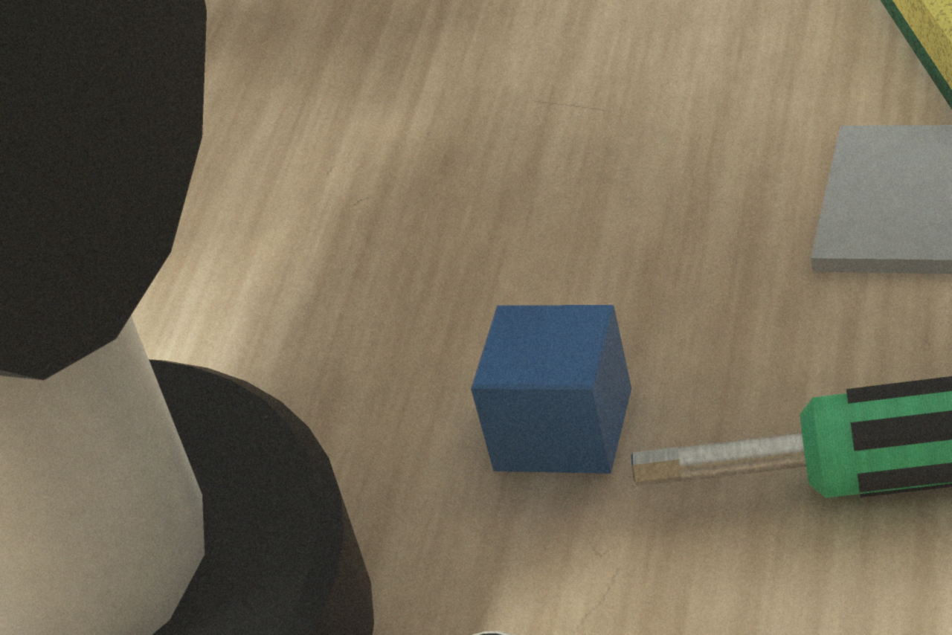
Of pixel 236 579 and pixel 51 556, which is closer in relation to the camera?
pixel 51 556

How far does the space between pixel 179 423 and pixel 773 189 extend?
0.163 meters

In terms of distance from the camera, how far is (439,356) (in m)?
0.538

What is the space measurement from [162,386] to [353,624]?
74 mm

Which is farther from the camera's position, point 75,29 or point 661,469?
point 661,469

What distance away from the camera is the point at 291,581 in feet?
1.456

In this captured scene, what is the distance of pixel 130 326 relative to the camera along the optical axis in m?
0.432

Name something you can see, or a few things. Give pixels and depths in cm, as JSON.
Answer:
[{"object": "block", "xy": [552, 388], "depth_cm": 48.3}]

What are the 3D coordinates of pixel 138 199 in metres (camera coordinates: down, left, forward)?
(-0.020, 0.057, 0.388)

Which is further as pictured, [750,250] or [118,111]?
[750,250]

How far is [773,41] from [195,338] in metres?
0.172

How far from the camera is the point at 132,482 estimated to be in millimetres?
426

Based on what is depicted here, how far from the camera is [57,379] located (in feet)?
1.312

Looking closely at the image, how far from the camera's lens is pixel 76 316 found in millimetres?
373

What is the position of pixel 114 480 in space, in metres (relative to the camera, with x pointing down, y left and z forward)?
(0.030, 0.066, 0.419)

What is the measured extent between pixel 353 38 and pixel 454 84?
0.042 meters

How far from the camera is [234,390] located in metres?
0.489

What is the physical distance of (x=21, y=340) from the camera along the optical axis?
0.358 m
